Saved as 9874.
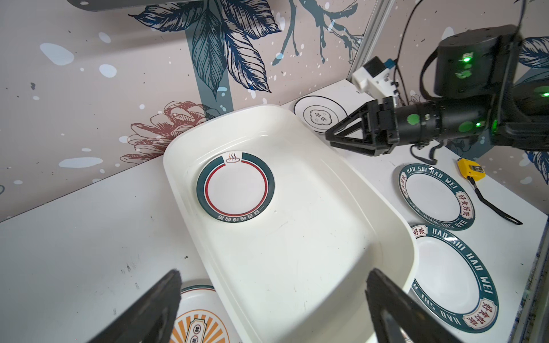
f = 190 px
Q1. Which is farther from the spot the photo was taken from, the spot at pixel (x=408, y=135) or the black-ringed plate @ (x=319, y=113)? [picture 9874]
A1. black-ringed plate @ (x=319, y=113)

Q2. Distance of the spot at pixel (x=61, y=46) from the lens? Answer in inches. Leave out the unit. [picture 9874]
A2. 11.6

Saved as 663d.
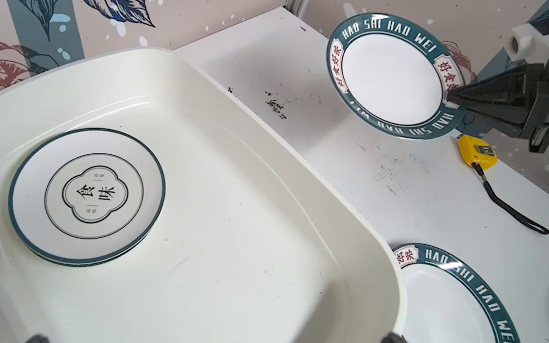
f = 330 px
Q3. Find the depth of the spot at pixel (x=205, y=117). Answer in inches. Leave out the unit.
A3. 19.1

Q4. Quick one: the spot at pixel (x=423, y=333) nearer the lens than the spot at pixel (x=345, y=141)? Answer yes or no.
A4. yes

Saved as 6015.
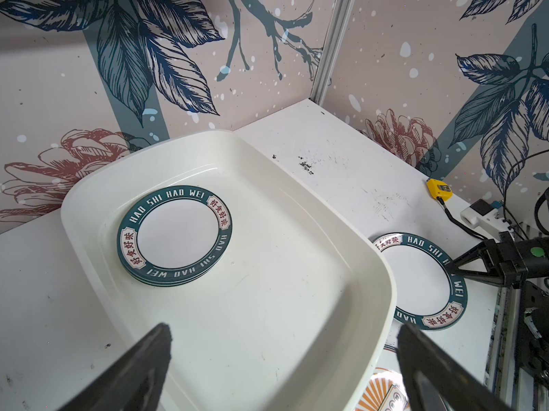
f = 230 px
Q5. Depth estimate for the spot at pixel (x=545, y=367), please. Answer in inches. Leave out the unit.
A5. 15.2

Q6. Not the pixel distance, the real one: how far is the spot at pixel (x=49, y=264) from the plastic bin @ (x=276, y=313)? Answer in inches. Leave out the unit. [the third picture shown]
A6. 14.1

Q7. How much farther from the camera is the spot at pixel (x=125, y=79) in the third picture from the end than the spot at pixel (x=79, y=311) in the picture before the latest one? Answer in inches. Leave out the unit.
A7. 2.0

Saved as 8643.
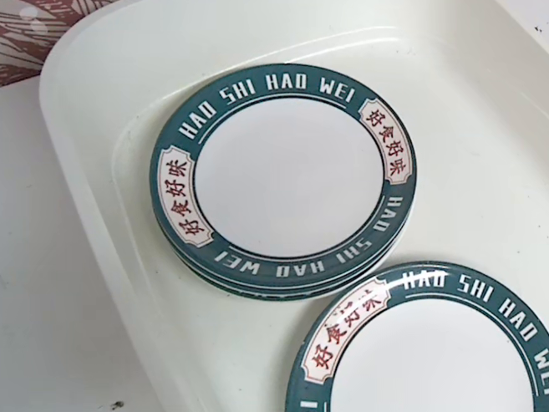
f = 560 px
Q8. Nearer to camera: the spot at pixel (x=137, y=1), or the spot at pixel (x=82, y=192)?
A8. spot at pixel (x=82, y=192)

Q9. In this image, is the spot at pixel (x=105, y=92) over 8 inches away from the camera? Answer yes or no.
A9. yes

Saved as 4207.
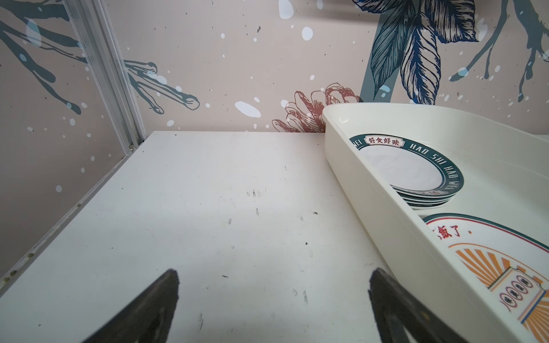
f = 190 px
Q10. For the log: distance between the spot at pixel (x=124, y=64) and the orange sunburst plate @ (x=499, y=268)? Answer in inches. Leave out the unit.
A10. 25.7

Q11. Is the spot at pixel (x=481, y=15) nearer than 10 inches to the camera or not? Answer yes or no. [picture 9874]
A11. no

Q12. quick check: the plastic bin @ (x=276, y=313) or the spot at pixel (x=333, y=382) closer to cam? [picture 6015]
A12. spot at pixel (x=333, y=382)

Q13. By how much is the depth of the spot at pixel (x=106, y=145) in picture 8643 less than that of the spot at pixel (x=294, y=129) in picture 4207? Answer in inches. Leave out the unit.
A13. 2.7

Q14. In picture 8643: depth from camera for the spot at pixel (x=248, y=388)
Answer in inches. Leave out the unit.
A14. 14.8

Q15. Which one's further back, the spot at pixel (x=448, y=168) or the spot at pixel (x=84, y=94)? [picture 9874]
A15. spot at pixel (x=448, y=168)

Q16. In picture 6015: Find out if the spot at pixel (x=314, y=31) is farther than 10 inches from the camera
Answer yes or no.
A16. yes

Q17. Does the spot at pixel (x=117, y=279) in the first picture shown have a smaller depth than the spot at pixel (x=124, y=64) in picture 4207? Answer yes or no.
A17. yes

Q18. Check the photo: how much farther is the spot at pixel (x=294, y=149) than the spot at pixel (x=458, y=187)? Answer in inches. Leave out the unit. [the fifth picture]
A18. 5.6

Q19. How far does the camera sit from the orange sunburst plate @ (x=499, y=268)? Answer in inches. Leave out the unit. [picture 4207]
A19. 8.1

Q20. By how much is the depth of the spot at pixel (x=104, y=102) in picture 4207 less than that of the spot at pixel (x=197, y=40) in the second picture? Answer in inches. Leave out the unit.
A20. 11.5

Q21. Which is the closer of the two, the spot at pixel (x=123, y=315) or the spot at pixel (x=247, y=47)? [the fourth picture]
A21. spot at pixel (x=123, y=315)

